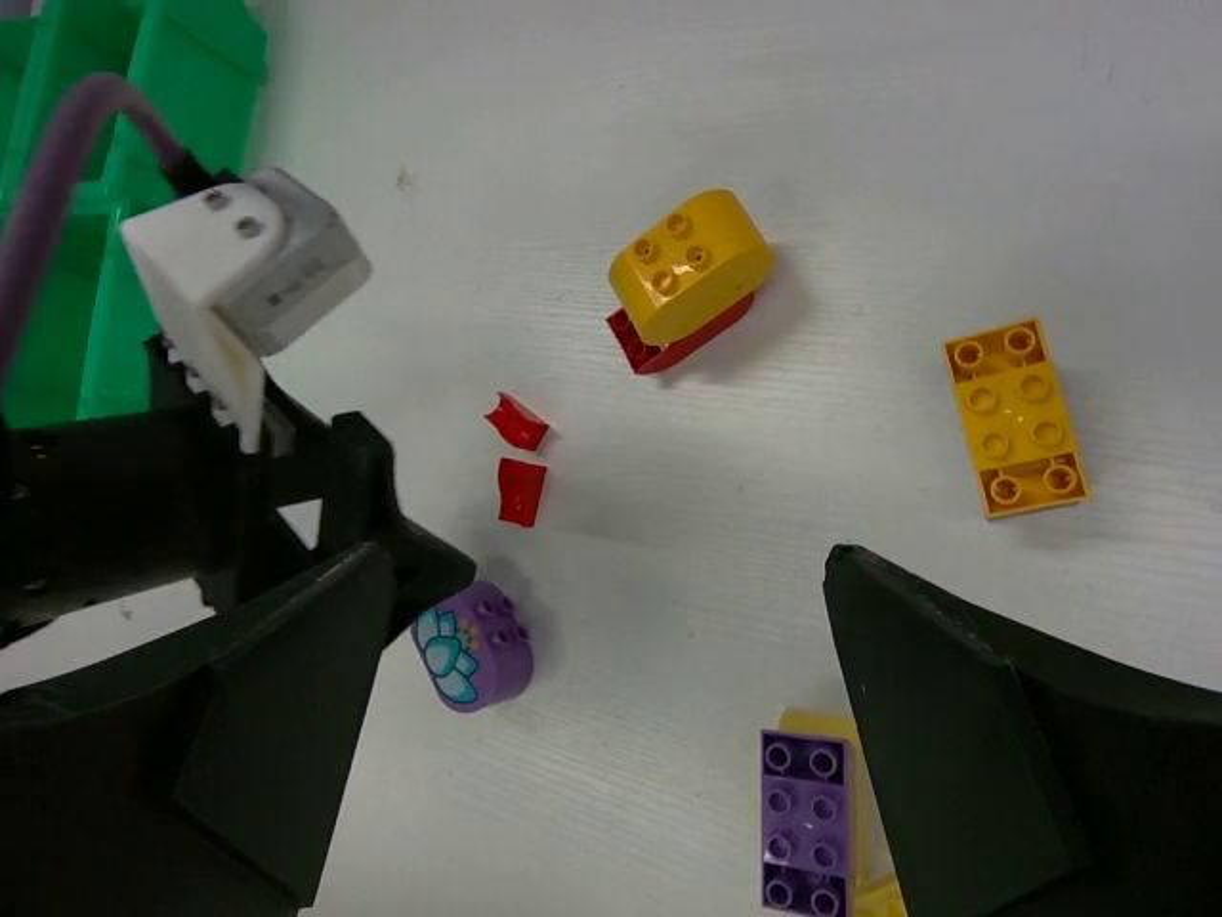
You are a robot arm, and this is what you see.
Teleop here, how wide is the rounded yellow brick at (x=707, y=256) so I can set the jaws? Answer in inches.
Around 2.4 in, I'd say.
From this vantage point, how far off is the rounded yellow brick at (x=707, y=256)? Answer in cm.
28.4 cm.
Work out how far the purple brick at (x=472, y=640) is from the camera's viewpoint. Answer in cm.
Roughly 34.7 cm from the viewpoint.
